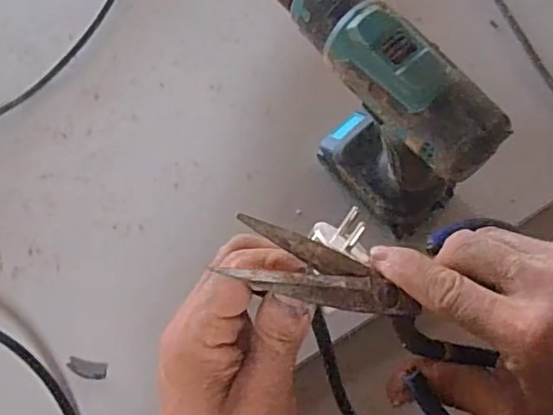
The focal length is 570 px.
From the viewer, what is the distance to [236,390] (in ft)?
0.883

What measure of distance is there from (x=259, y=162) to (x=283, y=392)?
0.302 meters

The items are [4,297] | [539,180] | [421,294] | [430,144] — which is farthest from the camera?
[4,297]

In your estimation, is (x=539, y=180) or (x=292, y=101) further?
(x=292, y=101)

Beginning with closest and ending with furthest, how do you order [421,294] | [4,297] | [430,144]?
1. [421,294]
2. [430,144]
3. [4,297]

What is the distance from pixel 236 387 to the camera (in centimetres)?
27.0

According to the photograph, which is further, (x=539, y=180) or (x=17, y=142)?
(x=17, y=142)

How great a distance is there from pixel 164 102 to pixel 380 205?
24.4cm

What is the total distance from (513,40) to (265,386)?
1.412 ft

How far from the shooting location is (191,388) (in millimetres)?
265

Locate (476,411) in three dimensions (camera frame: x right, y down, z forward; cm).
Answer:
(9.7, 9.8, 27.2)

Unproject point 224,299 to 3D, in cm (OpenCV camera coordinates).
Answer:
(-2.3, 4.2, 27.2)

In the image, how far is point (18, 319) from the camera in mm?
536

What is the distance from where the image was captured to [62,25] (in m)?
0.595

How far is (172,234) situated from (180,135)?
9.6 centimetres

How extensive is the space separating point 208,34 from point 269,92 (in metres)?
0.090

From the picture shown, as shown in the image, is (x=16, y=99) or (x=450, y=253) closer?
(x=450, y=253)

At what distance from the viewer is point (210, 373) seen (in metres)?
0.267

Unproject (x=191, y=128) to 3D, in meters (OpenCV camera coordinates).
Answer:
(-0.079, -0.078, 0.559)

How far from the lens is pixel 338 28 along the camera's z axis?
0.321 metres

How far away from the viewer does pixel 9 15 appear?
604mm

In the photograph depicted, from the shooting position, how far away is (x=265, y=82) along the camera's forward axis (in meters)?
0.552

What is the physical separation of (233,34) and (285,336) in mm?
378
